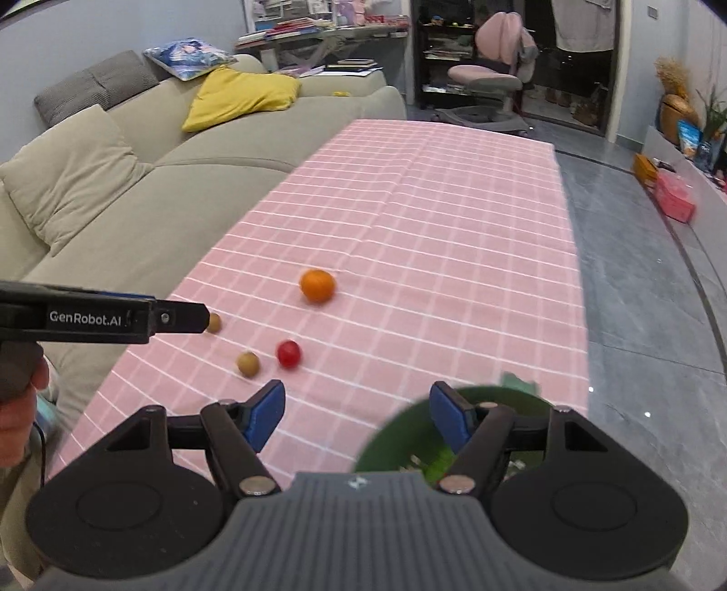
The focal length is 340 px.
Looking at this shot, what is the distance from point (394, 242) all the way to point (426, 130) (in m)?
0.556

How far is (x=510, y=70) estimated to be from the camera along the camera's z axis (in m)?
1.651

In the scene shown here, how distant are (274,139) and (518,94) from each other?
71.81 inches

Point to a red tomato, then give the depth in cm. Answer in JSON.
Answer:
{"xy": [288, 353], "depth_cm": 36.2}

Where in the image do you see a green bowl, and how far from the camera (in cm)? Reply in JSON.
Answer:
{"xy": [400, 436], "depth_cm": 25.0}

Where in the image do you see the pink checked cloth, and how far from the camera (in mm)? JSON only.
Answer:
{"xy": [410, 228], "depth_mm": 531}

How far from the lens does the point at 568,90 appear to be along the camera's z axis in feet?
8.465

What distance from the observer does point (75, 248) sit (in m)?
0.606

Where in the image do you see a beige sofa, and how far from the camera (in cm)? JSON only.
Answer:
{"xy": [137, 204], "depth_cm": 70.6}

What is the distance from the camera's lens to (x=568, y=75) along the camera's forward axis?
242.5 cm

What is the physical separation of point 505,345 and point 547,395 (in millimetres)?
78

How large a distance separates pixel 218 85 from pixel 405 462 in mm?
1495

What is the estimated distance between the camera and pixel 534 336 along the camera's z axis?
370 millimetres

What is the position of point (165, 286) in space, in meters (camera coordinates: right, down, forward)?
(-0.326, -0.035, 0.504)

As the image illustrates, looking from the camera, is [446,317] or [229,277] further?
[229,277]

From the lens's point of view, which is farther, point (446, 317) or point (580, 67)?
point (580, 67)

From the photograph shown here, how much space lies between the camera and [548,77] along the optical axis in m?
2.604

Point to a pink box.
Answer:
[675,199]

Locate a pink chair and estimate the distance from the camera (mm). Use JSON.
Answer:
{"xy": [497, 40], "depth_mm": 1523}

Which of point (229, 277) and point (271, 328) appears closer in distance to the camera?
point (271, 328)

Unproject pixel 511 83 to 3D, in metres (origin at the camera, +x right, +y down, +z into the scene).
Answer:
(0.917, -1.354, 1.591)

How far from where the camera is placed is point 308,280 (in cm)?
41.8

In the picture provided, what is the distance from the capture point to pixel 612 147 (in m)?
1.886
